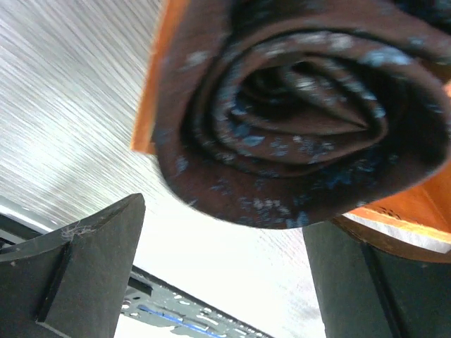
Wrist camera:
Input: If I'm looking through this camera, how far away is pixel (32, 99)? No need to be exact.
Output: Approximately 142 mm.
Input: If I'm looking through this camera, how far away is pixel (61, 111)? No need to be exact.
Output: Approximately 147 mm.
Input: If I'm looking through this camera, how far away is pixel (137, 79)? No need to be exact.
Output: Approximately 134 mm.
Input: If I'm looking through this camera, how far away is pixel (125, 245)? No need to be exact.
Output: Approximately 121 mm.
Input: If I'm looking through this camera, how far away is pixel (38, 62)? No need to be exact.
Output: Approximately 128 mm.
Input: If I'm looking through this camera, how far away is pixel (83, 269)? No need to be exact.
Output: Approximately 85 mm.
